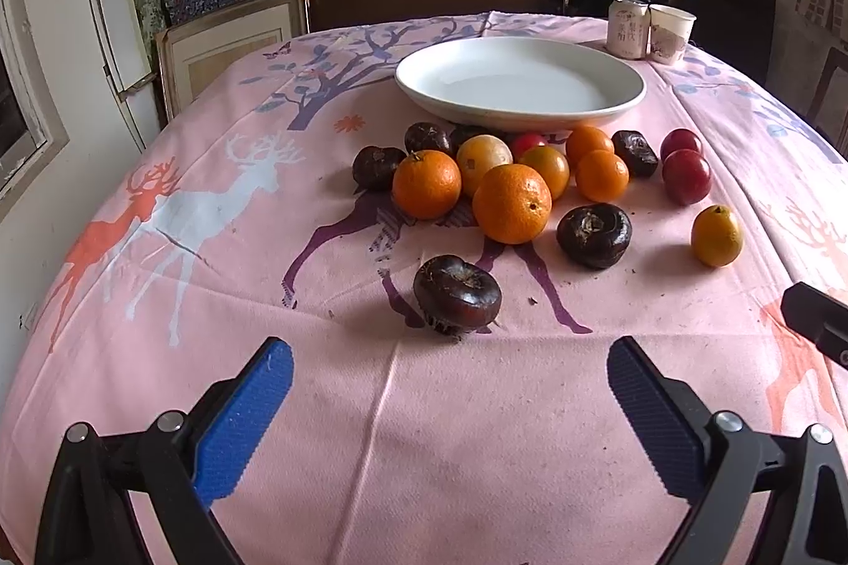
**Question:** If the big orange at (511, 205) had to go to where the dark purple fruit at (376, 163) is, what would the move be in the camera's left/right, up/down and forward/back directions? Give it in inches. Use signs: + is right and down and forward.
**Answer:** [-3.4, -1.4, 2.6]

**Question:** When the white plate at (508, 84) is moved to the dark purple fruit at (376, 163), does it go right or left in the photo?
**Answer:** left

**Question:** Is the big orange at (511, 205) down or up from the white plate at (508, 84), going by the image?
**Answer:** down

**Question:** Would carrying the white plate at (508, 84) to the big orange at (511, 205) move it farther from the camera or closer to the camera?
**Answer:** closer

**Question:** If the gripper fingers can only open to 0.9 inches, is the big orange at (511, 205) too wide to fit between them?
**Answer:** Yes

